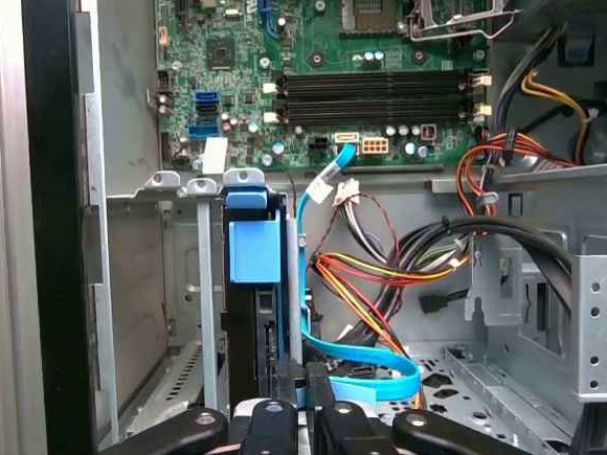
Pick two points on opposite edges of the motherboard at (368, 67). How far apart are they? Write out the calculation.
Real size ≈ 24.2 cm
Endpoints: (158, 67), (487, 67)
Size in pixels = 487 − 158 = 329 px
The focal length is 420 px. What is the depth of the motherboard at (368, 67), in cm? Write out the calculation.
Depth = focal length × real size ÷ size in pixels = 420 × 24.2 ÷ 329 = 30.9 cm
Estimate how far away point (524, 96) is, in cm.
30.7
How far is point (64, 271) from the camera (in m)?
0.159
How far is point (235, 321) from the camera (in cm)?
18.0
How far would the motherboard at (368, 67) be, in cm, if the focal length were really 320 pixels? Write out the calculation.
Depth = focal length × real size ÷ size in pixels = 320 × 24.2 ÷ 329 = 23.5 cm
